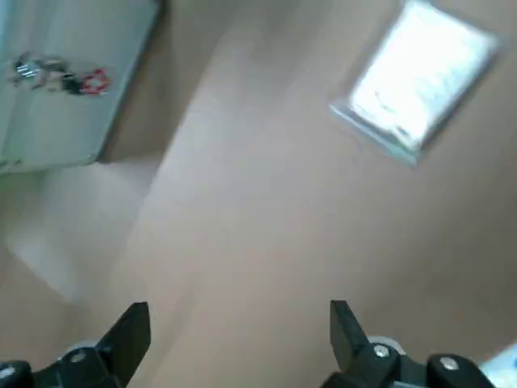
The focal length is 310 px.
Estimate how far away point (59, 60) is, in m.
0.29
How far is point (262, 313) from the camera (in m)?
0.39
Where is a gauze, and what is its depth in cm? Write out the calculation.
Location: (419, 71)
Opposite edges: (378, 48), (457, 105)
Apparent size = √((457 - 378)² + (105 - 48)²) = 97 px
Actual size ≈ 8.6 cm
Depth = focal length × actual size / apparent size = 310 × 8.6 / 97 = 27.5 cm
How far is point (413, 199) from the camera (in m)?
0.30
